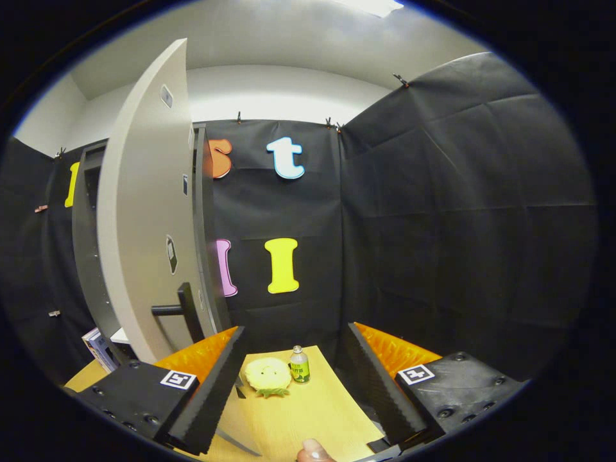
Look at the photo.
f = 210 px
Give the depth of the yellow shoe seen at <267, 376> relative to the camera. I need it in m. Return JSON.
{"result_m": 0.272}
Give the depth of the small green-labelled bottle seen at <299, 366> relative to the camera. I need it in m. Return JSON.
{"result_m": 0.291}
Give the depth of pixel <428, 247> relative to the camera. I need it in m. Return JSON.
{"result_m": 0.358}
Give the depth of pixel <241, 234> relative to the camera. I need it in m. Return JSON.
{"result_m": 0.505}
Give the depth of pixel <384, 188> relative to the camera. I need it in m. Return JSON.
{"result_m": 0.470}
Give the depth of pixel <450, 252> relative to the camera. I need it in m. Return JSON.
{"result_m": 0.313}
